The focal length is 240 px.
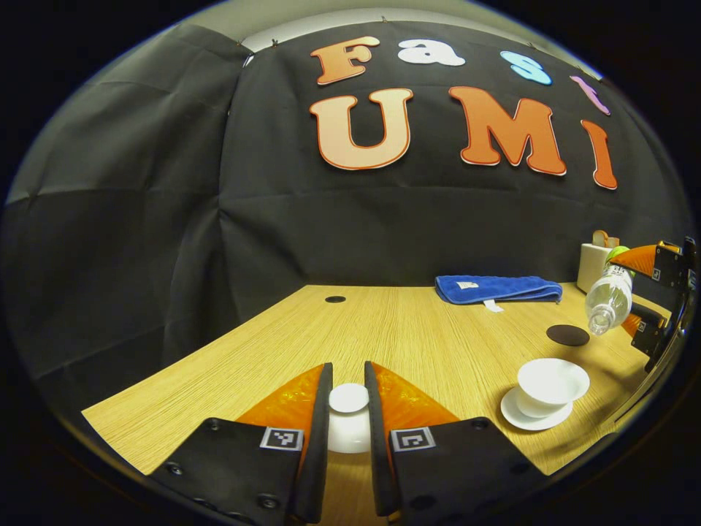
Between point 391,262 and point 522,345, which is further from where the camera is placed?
point 391,262

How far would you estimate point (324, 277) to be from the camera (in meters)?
0.707

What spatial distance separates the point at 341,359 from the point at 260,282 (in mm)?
472

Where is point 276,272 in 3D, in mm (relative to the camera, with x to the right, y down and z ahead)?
(-230, 32, 698)

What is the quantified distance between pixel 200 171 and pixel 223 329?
1.703 ft

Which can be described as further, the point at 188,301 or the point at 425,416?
the point at 188,301

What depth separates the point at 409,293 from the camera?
2.048 feet

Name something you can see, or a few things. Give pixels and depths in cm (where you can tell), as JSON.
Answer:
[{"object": "wooden table", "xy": [388, 335], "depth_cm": 38.6}, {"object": "water bottle", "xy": [608, 300]}, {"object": "small white box", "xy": [593, 267]}, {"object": "folded blue cloth", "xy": [499, 288], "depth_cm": 51.7}, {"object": "white teacup lid", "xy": [347, 418], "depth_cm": 8.7}, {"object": "dark round coaster", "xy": [568, 335]}]

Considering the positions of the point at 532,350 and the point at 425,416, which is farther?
the point at 532,350

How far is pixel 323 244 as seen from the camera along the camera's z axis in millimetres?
680

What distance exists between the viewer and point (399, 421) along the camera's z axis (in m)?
0.079

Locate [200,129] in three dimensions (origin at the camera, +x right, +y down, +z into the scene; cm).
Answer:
(-41.8, -43.1, 45.4)

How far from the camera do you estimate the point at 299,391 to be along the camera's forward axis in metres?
0.106

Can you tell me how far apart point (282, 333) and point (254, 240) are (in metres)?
0.389

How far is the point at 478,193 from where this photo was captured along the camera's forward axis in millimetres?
552

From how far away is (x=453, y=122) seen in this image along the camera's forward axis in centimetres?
50.7

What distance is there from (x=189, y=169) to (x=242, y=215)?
0.228 metres

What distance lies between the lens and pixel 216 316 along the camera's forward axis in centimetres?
57.3
